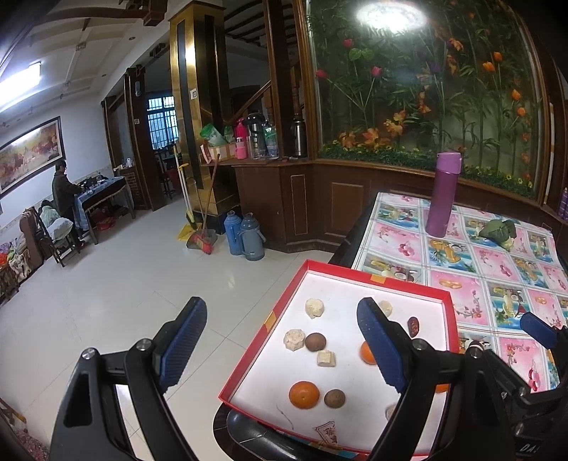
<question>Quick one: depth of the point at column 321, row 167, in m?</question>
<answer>1.459 meters.</answer>
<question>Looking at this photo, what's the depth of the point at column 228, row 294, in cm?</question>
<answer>144.9 centimeters.</answer>
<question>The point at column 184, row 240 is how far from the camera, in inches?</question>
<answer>84.7 inches.</answer>
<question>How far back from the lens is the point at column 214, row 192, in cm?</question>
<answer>199.1 centimeters.</answer>
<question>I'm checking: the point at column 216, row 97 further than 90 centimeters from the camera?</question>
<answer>Yes.</answer>
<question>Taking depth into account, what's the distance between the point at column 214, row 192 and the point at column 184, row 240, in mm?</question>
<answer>632 millimeters.</answer>
